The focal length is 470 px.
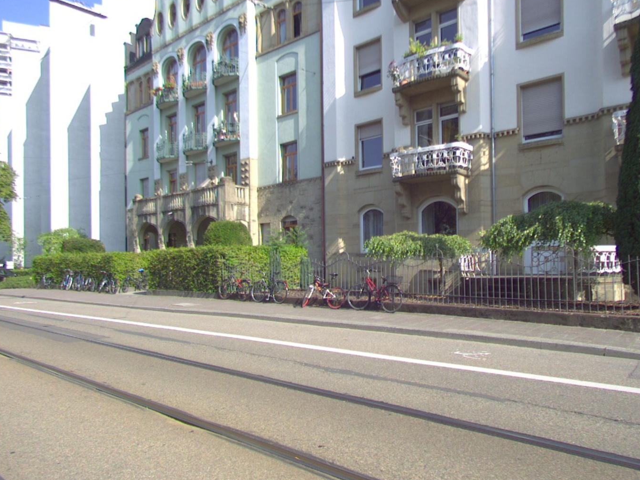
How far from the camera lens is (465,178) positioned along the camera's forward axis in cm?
1706

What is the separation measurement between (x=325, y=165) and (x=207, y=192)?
706cm

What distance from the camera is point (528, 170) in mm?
16028

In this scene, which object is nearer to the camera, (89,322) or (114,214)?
(89,322)

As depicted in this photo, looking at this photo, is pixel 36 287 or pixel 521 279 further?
pixel 36 287

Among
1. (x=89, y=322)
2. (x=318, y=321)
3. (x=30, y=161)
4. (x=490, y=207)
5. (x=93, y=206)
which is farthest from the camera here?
(x=30, y=161)

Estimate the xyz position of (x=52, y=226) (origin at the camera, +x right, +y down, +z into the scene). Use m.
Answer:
(-24.90, -1.23, 46.03)

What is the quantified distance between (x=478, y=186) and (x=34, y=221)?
55660 mm

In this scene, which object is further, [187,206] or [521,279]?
[187,206]

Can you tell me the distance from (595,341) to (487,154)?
10.1 m

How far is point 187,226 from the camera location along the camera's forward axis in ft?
87.3

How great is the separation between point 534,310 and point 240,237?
1296 centimetres

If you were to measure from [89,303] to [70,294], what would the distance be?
6.28 metres

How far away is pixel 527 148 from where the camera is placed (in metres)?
16.0

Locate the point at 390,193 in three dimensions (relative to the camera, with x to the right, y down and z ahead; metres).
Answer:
(3.02, -1.92, 19.93)

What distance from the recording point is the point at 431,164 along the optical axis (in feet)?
65.0

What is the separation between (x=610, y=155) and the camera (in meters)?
13.9

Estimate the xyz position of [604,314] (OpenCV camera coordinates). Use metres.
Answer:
(5.77, 1.46, 9.22)

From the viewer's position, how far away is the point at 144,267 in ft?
81.1

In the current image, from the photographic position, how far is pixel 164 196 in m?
31.7

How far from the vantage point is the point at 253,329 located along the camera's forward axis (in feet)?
36.2

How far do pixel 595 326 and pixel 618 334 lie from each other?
58 cm

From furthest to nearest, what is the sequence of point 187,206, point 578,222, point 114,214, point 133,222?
point 114,214
point 133,222
point 187,206
point 578,222
